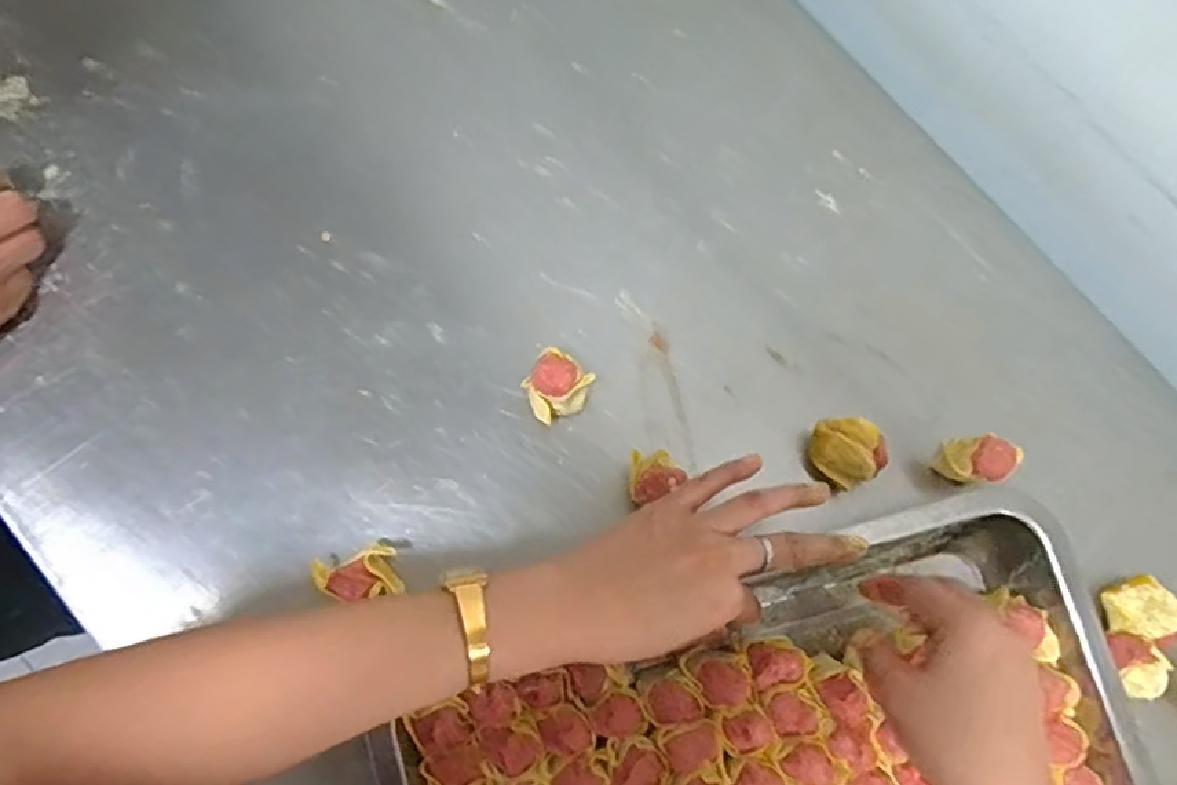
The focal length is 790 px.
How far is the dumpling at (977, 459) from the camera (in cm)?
48.2
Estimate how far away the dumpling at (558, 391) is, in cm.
47.4
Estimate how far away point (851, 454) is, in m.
0.465
